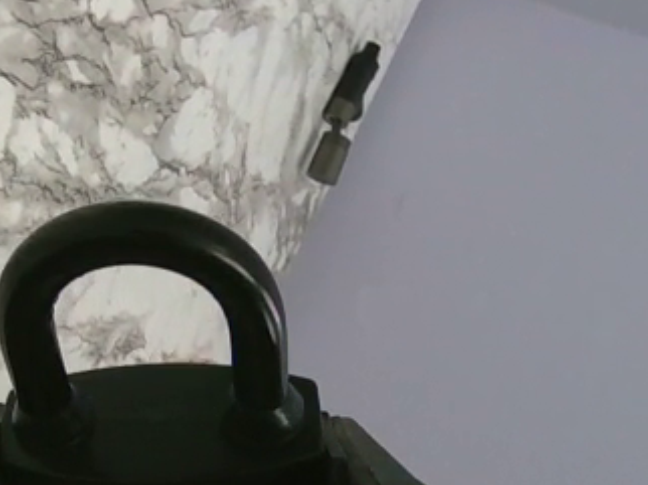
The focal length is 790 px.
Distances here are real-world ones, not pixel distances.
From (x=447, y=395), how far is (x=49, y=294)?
2.436 feet

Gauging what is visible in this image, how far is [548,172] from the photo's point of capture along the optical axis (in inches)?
34.06

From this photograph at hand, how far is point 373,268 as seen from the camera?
0.856 meters

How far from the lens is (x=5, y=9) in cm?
26.6

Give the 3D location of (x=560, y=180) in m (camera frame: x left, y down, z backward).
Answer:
(-0.238, -0.061, -0.862)

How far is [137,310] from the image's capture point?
0.484 meters

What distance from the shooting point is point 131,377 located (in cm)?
13.1

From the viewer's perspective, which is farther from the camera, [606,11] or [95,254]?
[606,11]

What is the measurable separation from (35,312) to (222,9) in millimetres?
353

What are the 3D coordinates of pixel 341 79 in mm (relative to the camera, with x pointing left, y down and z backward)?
(-12, -140, -717)

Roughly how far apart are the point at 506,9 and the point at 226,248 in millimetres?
874

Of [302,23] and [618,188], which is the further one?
[618,188]

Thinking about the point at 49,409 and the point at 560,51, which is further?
the point at 560,51

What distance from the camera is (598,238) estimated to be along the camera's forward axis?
0.842 meters

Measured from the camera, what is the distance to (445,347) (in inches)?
32.56

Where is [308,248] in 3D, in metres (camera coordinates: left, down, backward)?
(0.018, 0.008, -0.867)

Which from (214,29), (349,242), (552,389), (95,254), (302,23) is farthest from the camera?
(349,242)

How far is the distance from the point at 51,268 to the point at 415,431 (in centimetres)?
74.1

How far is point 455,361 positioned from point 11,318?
745 mm

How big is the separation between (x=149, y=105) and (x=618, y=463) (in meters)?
0.603

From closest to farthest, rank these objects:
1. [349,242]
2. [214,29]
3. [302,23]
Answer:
1. [214,29]
2. [302,23]
3. [349,242]

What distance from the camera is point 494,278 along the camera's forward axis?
0.841 meters

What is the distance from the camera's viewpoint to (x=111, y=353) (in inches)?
18.55
